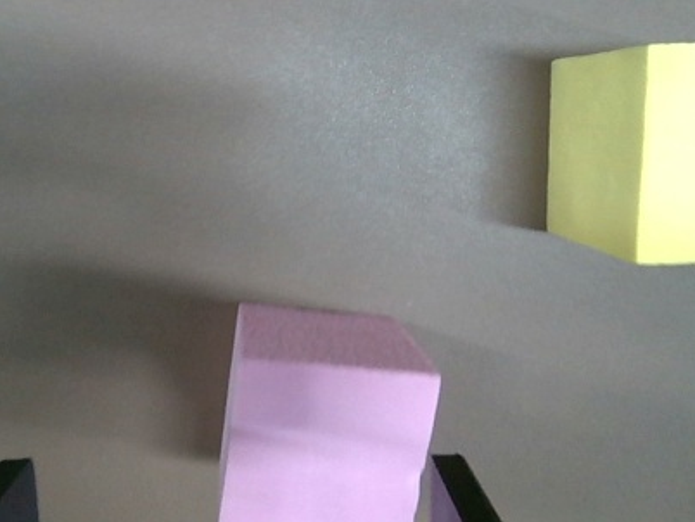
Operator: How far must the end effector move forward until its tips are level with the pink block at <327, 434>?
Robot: 3.2 cm.
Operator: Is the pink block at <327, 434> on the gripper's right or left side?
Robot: Right.
